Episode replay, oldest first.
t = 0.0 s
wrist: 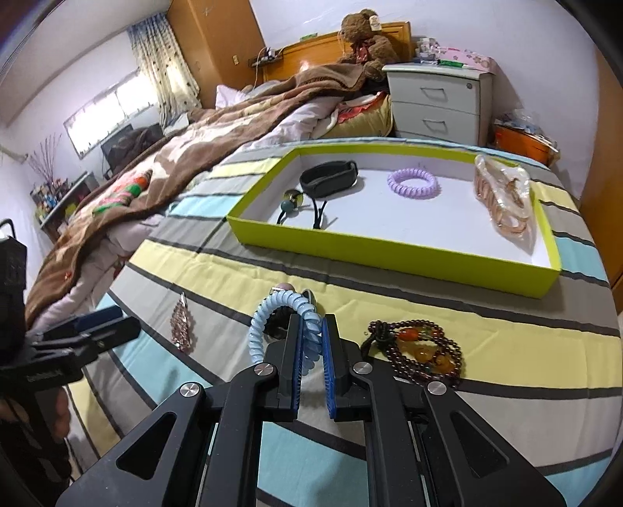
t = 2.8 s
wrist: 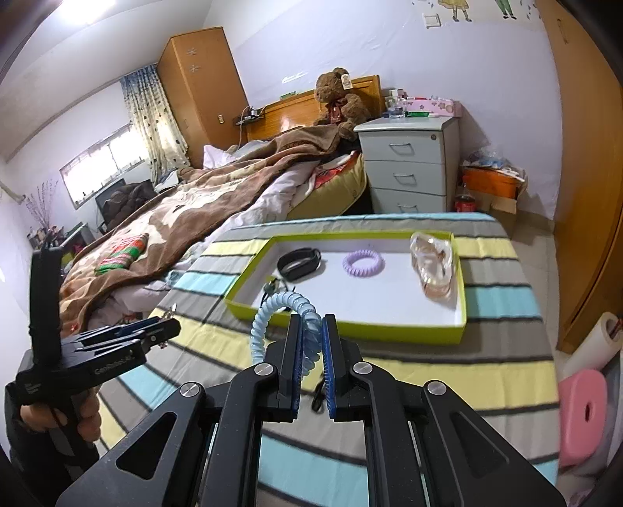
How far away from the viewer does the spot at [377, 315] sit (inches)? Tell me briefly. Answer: The camera is 10.0 inches from the spot at [377, 315].
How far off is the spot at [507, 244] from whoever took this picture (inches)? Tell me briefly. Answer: About 10.5 inches from the camera.
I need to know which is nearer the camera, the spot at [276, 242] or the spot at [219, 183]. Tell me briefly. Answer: I'd say the spot at [276, 242].
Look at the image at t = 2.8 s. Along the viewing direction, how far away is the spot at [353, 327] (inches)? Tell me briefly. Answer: It's about 8.8 inches away.
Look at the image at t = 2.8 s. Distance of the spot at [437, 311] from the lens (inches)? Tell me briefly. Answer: That's 9.1 inches.
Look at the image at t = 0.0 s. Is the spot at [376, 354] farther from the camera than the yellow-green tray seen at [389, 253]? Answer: No.
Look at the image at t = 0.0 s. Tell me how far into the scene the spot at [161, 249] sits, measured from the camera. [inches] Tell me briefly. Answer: Maybe 10.9 inches.
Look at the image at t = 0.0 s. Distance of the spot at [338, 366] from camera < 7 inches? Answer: Yes.
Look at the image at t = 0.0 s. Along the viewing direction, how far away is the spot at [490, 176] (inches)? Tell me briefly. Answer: The depth is 6.3 inches.
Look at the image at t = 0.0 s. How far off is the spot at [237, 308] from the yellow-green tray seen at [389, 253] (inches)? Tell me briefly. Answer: ~4.8 inches
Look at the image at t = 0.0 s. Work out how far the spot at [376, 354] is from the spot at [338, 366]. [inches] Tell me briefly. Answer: Somewhere around 2.7 inches.
